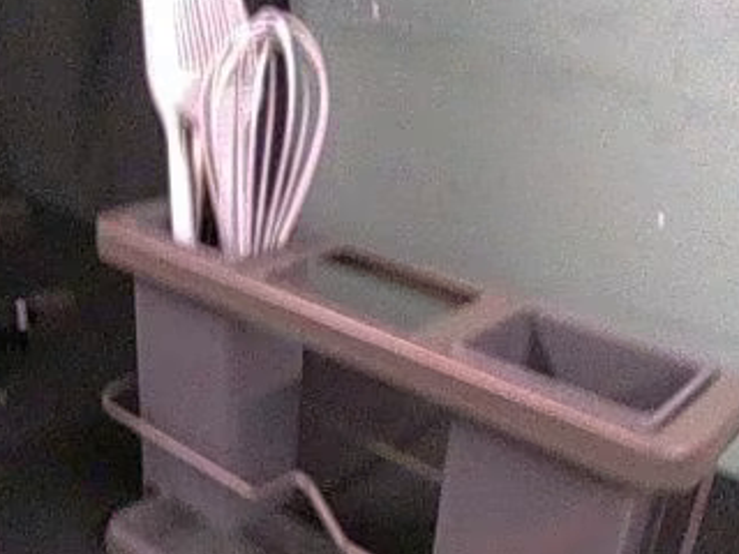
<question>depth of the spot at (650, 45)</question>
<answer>That's 76.9 centimeters.</answer>
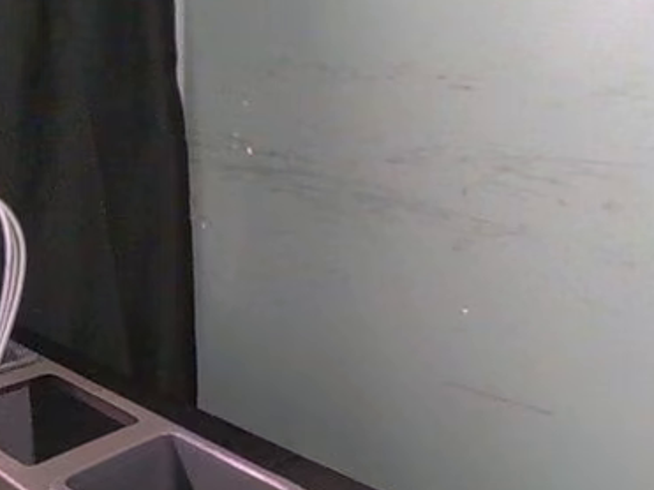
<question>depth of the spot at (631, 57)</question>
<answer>That's 60.4 centimeters.</answer>
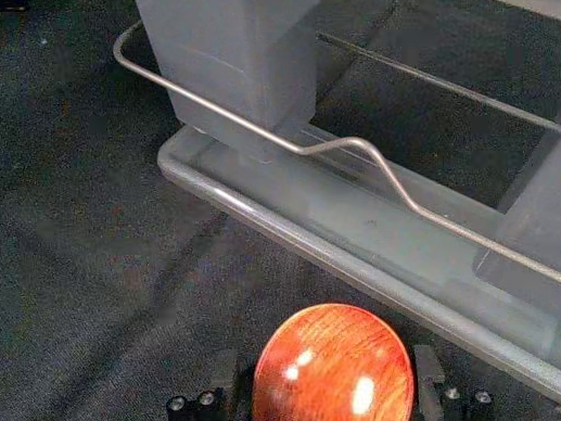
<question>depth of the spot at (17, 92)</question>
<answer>That's 27.8 centimeters.</answer>
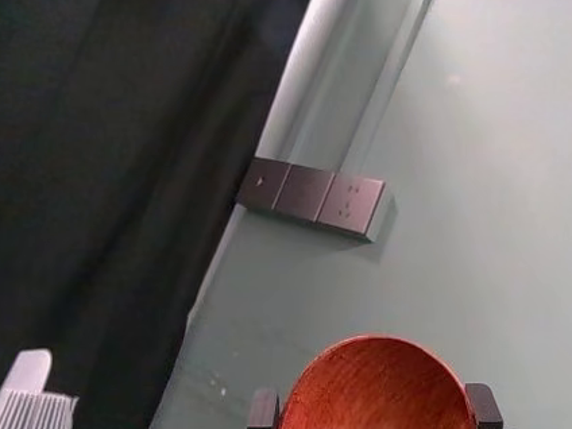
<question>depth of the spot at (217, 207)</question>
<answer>That's 90.6 centimeters.</answer>
